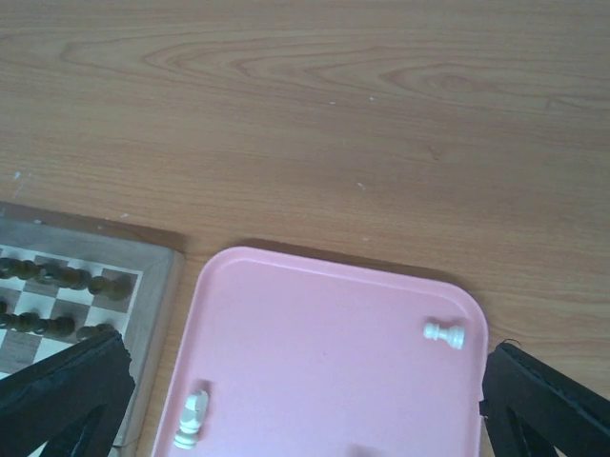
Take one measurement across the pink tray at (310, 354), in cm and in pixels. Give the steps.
Physical size ≈ 22.5 cm
Edges: (179, 352), (485, 352)
Apparent size = 485 − 179 = 306 px
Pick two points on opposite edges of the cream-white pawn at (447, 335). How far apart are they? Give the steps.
Physical size ≈ 2.8 cm
Edges: (424, 331), (464, 339)
Apparent size = √((464 − 424)² + (339 − 331)²) = 41 px
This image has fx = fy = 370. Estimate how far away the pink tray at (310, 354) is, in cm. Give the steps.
Distance = focal length × physical size / apparent size = 370 × 22.5 / 306 = 27.2 cm
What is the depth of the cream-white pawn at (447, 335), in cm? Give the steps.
Distance = focal length × physical size / apparent size = 370 × 2.8 / 41 = 25.3 cm
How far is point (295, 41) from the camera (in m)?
0.361
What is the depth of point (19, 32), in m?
0.396
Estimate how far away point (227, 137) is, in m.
0.340
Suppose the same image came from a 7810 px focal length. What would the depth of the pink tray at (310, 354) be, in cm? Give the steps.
Distance = focal length × physical size / apparent size = 7810 × 22.5 / 306 = 574.3 cm
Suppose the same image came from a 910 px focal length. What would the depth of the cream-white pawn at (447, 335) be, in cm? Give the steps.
Distance = focal length × physical size / apparent size = 910 × 2.8 / 41 = 62.1 cm
